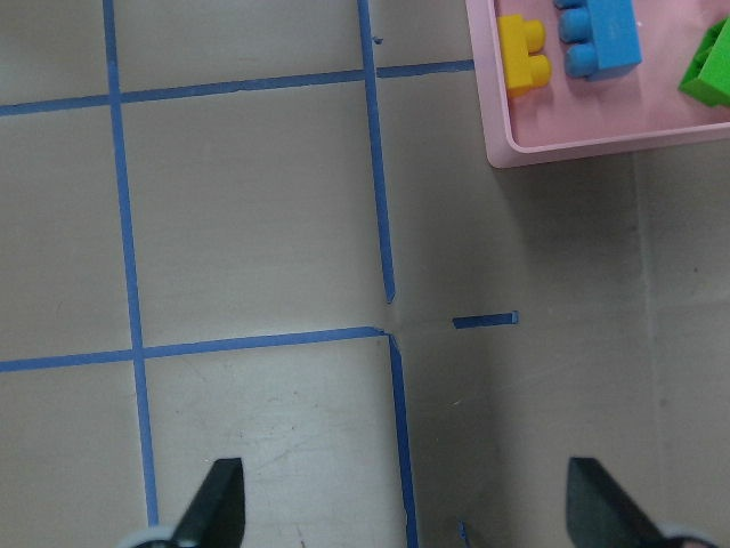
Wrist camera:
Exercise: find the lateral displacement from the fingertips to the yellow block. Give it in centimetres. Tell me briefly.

Around 11.7 cm to the right.

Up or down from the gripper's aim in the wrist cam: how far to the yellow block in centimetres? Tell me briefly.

Estimate: 22.9 cm up.

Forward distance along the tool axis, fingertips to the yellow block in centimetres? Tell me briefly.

Roughly 32.7 cm.

